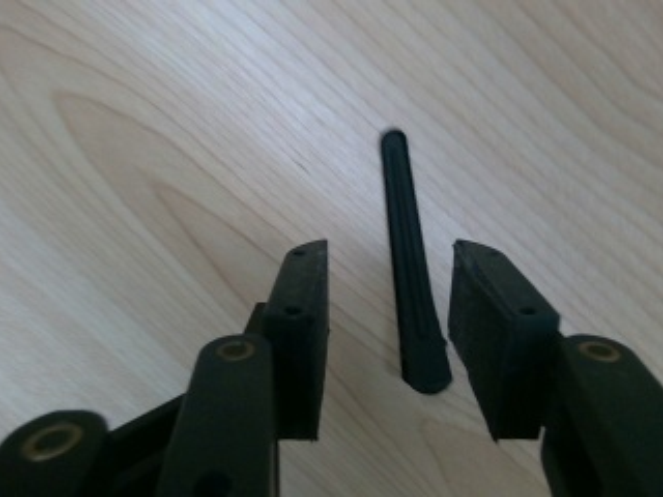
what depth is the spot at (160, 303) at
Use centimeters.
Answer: 13.9 cm.
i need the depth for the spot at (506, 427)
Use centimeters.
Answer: 7.5 cm.
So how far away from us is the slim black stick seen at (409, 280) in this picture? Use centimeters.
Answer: 13.8 cm.
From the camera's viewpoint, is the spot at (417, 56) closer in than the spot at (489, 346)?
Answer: No.
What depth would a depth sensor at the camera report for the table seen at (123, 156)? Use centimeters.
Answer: 13.8 cm.
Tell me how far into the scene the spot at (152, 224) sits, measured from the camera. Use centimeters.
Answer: 13.8 cm.
